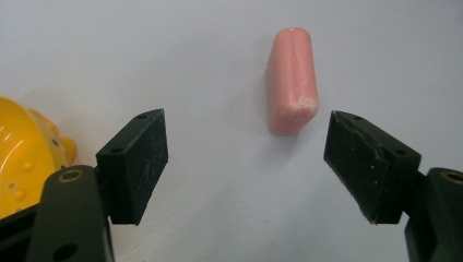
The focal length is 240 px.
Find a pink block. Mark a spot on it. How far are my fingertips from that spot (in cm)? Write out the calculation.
Where the fingertips would meet: pixel (242, 120), depth ~ 10.8 cm
Pink block: pixel (292, 82), depth ~ 17.1 cm
Ahead = object depth - fingertip depth = 17.1 - 10.8 = 6.3 cm
Right of the fingertips ~ 3.9 cm
Down from the fingertips ~ -3.1 cm
Distance = sqrt(ahead**2 + right**2 + down**2) = sqrt(6.3**2 + 3.9**2 + (-3.1)**2) = 8.0 cm
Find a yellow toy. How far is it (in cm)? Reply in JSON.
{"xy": [25, 156], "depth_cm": 17.8}
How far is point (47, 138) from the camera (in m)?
0.156
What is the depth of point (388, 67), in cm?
24.0
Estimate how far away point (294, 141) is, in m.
0.213
